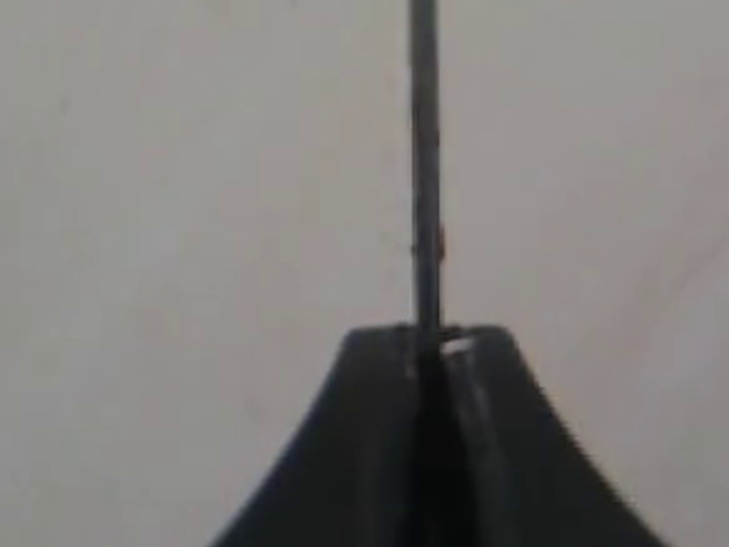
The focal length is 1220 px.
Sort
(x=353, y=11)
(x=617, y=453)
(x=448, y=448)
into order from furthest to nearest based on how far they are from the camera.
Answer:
(x=617, y=453) > (x=353, y=11) > (x=448, y=448)

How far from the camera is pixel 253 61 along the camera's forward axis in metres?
0.259

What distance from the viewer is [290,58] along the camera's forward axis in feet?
0.846

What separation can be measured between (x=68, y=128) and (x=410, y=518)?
190 millimetres

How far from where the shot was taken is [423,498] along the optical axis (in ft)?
0.354

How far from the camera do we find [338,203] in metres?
0.267

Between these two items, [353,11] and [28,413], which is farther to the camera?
[28,413]

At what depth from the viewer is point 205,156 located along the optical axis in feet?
0.873

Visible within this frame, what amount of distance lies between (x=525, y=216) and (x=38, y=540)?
134 mm

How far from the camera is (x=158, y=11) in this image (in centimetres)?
25.7

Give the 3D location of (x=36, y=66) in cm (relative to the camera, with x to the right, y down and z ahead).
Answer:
(-7.0, -4.4, 26.3)

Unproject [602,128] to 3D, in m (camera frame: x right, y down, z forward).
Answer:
(0.051, -0.030, 0.258)

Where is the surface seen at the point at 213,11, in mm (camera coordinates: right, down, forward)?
(-32, -55, 256)

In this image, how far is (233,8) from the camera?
0.838 ft

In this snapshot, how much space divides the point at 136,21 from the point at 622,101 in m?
0.105

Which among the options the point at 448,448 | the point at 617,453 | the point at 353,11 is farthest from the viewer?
the point at 617,453

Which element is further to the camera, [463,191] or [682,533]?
[682,533]

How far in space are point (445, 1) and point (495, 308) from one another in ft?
0.225

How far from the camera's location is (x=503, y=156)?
0.857 feet

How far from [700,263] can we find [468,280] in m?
0.050

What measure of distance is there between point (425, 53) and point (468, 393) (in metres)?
0.164

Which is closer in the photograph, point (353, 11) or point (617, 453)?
point (353, 11)

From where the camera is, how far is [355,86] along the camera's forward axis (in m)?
0.259
